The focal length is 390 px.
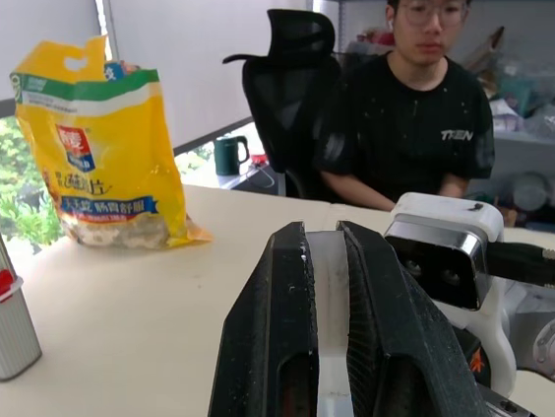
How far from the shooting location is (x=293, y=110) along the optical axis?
1115 mm

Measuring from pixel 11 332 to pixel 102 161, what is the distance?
0.217m

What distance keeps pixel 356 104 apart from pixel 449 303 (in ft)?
2.918

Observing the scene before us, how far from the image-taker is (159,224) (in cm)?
55.0

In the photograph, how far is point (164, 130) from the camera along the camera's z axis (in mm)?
511

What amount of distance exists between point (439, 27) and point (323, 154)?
1.351ft

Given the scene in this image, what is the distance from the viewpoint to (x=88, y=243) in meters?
0.560

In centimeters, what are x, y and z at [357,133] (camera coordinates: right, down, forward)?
(21.1, -19.7, 102.4)

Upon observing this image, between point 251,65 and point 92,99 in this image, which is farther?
point 251,65

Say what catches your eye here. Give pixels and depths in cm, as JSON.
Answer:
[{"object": "white plunger", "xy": [329, 303], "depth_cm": 8.5}]

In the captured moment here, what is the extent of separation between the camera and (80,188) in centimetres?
51.0

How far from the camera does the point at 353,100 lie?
1008 mm

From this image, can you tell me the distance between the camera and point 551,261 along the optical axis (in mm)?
145

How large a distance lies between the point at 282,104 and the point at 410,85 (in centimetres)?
34.6

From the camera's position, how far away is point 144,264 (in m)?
0.546

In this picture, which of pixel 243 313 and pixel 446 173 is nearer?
pixel 243 313

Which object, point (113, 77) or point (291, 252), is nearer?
point (291, 252)

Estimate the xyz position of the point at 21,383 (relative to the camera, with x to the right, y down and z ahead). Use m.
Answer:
(-0.245, 0.168, 0.369)
